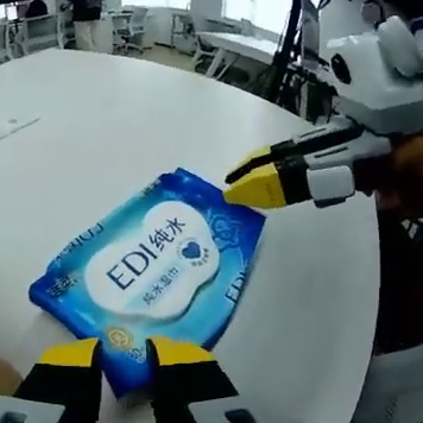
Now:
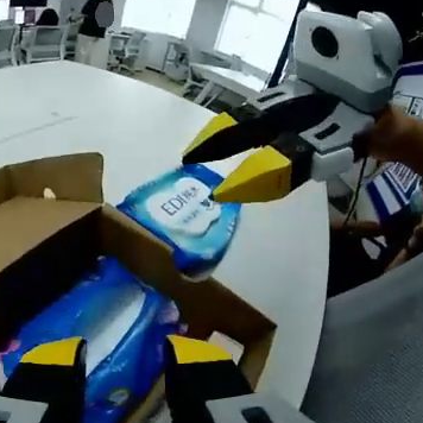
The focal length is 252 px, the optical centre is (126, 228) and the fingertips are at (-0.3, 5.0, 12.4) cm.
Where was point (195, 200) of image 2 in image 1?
[173, 247]
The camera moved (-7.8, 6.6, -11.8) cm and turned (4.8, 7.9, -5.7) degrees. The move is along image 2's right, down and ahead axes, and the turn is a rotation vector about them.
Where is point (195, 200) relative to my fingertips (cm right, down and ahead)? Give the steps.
In image 1: (173, 247)
Lens distortion: small
Without the rotation = (173, 247) rotated by (-4.8, -7.9, 5.7) degrees = (135, 271)
Parallax in y = 271 - 200 = 71 px
Pixels from centre = 271 - 228 = 43 px
Depth = (focal length × move down - pixels from centre × move ahead) / parallax = (252 × 6.6 - 43 × (-11.8)) / 71 = (1663.2 - (-507.4)) / 71 = 2170.6 / 71 = 30.6 cm
Right of the camera ≈ 8.6 cm
Down from the camera ≈ -3.5 cm
Offset = (right, down, depth) - fingertips = (8.6, -3.5, 30.6) - (-0.3, 5.0, 12.4) = (8.9, -8.5, 18.2) cm
Would closing now pinch that exact spot? no
